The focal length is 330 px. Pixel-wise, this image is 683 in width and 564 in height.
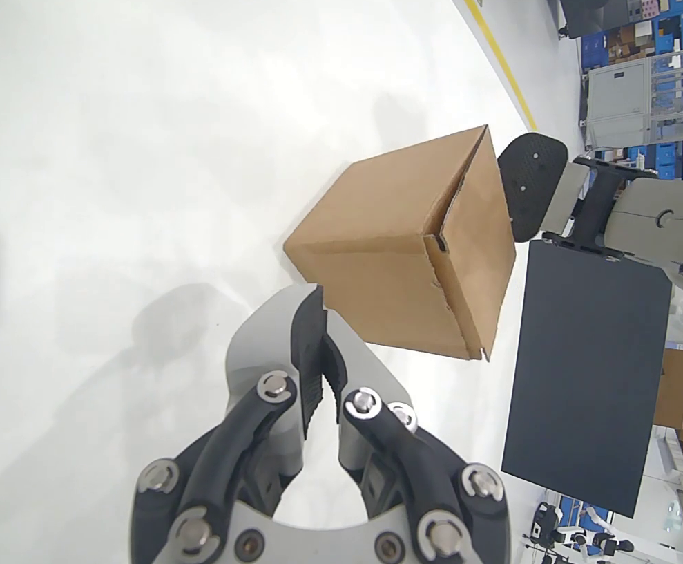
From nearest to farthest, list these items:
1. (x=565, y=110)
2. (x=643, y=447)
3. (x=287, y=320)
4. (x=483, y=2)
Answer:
(x=287, y=320) < (x=643, y=447) < (x=483, y=2) < (x=565, y=110)

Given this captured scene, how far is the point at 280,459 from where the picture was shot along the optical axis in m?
0.076

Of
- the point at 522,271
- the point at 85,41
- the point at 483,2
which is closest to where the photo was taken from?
the point at 85,41

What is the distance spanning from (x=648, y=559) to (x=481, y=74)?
6.819 metres

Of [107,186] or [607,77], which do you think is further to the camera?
[607,77]

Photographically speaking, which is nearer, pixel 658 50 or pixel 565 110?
pixel 565 110

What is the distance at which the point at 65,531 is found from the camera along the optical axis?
95 mm

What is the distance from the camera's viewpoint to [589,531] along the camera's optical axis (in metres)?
4.348

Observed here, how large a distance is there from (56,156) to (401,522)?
140mm

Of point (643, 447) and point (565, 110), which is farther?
point (565, 110)

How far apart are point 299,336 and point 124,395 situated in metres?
0.078

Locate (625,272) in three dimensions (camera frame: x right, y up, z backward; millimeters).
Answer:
(764, 27, -906)

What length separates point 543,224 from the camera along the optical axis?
19.7cm

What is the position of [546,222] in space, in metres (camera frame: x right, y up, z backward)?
(0.117, 0.034, -0.197)

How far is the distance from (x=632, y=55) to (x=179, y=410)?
7.272 metres

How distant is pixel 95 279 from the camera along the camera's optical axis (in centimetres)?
10.8

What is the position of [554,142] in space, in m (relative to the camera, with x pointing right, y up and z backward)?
(0.117, 0.076, -0.191)

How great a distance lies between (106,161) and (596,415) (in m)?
1.164

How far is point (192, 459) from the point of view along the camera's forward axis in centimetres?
6.8

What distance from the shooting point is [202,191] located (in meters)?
0.139

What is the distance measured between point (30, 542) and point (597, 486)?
3.920 ft

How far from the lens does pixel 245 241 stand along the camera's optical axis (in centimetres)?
15.5

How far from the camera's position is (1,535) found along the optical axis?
81 millimetres
